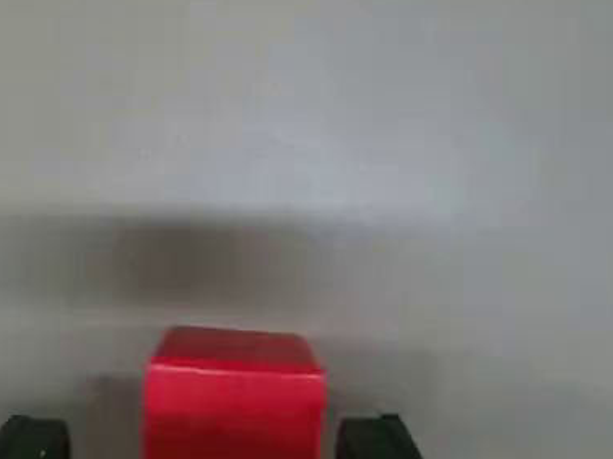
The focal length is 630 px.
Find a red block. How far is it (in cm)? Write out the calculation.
Pixel: (234, 433)
Opposite edges: (140, 427), (320, 439)
Apparent span = √((320 - 140)² + (439 - 427)²) = 180 px
True span ≈ 4.9 cm
Depth = focal length × true span / apparent span = 630 × 4.9 / 180 = 17.1 cm
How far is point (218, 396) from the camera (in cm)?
17.0
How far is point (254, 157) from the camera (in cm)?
21.5
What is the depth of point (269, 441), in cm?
17.1
